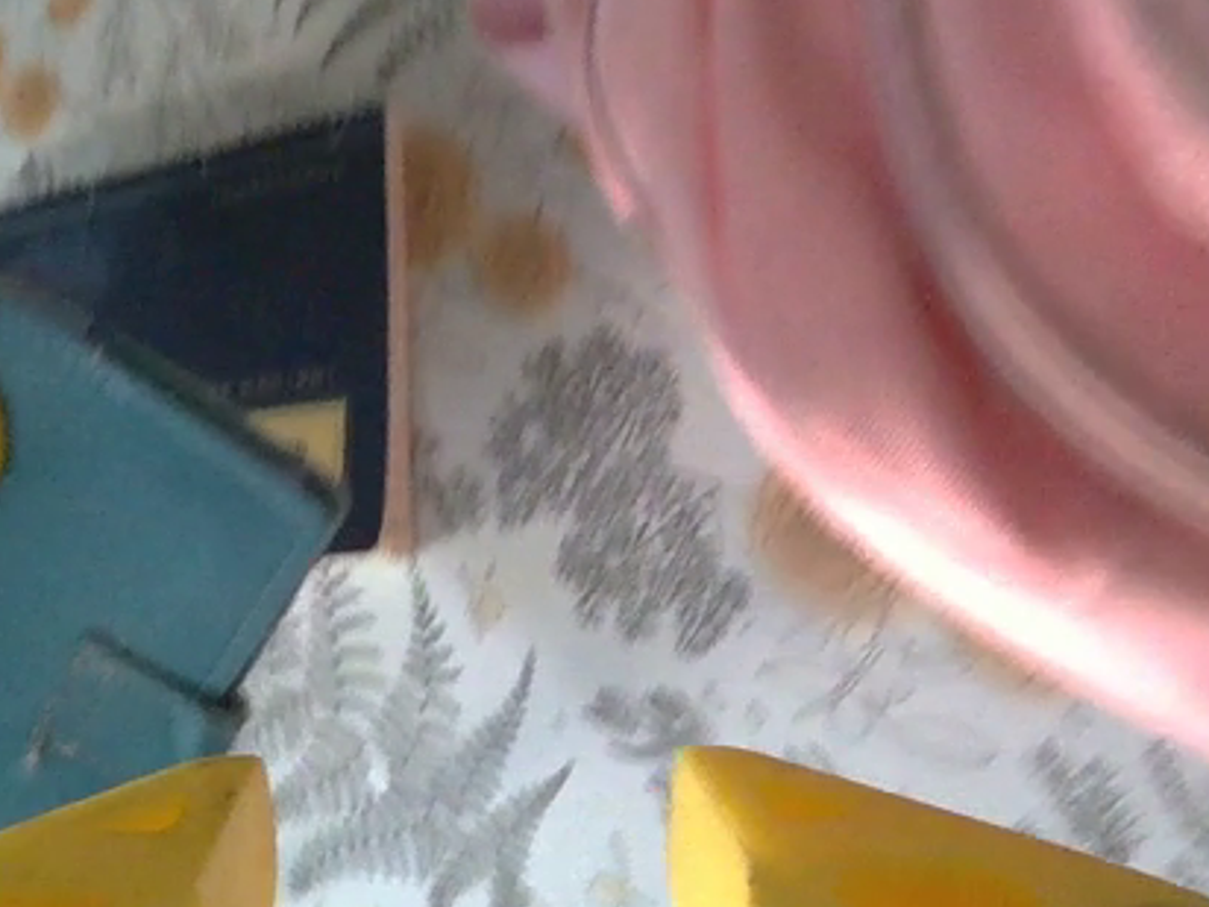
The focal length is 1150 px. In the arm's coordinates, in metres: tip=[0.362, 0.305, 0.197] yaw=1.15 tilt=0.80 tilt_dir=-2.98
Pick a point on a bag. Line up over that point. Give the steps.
Bag: at (1125, 356)
Spot straight below the gripper: (874, 670)
Error right in the picture ≈ 0.052 m
Error up in the picture ≈ 0.044 m
Picture right, in the arm's axes = (cos(yaw), sin(yaw)) = (cos(1.15), sin(1.15)) = (0.408, 0.913)
Picture up, in the arm's axes = (-sin(yaw), cos(yaw)) = (-0.913, 0.408)
Move = error right × picture right + error up × picture up = 0.052 × (0.408, 0.913) + 0.044 × (-0.913, 0.408) = (-0.019, 0.065) m
New position = tip + move = (0.362, 0.305) + (-0.019, 0.065) = (0.343, 0.370) m
Distance to move = √((-0.019)² + 0.065²) = 0.068 m
Lined up already (within 0.02 m)? 0.068 ≥ 0.02, so no
